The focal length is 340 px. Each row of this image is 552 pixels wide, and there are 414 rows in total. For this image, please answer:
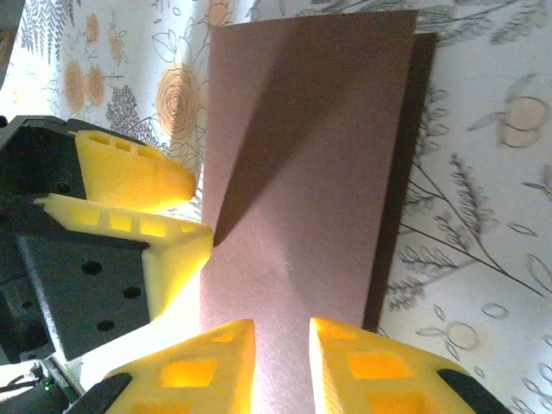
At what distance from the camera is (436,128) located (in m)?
0.104

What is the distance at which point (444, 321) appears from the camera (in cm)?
11.1

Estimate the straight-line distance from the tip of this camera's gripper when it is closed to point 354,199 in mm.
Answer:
52

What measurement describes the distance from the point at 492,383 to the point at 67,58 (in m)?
0.346

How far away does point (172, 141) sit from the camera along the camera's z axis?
19.7cm

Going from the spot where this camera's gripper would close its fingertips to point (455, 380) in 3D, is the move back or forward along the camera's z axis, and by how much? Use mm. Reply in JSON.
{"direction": "back", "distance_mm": 33}

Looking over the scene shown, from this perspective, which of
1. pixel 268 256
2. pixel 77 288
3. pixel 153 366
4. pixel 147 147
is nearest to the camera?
pixel 153 366

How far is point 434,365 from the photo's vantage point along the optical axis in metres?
0.065

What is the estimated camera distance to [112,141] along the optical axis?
17.2 cm

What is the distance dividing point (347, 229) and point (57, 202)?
0.333ft

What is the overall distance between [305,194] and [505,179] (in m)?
0.064

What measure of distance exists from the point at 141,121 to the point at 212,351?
0.600 ft

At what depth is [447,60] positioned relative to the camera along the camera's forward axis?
0.100 meters

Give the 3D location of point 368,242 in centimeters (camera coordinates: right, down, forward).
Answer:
(3.1, 1.3, 11.8)

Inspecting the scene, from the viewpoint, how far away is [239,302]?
16.1 cm

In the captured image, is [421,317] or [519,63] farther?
[421,317]

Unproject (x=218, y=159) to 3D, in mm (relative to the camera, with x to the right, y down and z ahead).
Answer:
(-27, -21, 152)

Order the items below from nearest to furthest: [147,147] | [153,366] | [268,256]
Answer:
[153,366], [268,256], [147,147]

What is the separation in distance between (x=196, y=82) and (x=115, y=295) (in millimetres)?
113

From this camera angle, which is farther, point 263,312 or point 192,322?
point 192,322

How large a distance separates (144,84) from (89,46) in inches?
3.28

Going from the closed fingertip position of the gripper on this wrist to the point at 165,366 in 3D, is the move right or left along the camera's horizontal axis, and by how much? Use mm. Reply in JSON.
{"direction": "left", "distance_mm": 24}

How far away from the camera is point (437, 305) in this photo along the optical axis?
0.112 m

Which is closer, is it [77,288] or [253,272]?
[77,288]

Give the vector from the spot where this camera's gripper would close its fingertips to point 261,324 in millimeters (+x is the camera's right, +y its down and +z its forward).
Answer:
(-9, 19, 61)

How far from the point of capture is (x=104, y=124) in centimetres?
24.9

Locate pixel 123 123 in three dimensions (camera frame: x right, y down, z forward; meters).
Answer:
(-0.106, -0.057, 0.230)
